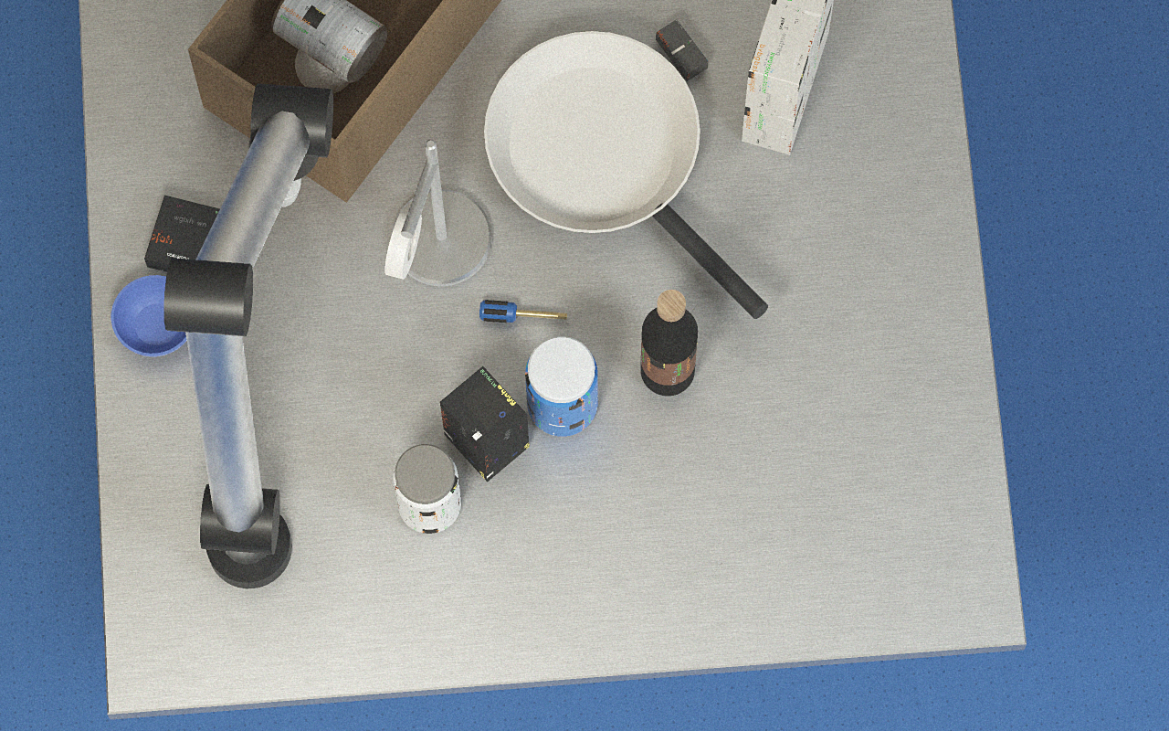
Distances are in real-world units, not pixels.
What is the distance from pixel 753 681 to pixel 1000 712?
0.322 meters

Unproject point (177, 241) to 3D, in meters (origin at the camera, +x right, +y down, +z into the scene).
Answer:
(-0.450, -0.137, 4.210)

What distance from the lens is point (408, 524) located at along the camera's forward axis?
4126 millimetres

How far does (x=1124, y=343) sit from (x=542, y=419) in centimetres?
123.2

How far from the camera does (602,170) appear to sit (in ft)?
13.984

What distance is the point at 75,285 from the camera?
5118 mm

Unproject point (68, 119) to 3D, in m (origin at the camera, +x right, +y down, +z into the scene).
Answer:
(-0.704, -0.335, 5.191)

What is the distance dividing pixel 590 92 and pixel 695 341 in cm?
38.1

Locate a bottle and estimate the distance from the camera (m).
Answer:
[668, 345], 4.038 m

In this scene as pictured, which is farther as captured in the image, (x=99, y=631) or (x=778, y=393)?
(x=99, y=631)

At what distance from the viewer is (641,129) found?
4277mm

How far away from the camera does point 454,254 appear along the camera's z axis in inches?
166.23

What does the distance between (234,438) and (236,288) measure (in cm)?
26.9

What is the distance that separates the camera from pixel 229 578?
161.13 inches

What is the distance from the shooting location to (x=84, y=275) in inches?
201.66

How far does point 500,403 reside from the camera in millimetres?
4054

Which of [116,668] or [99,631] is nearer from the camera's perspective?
[116,668]
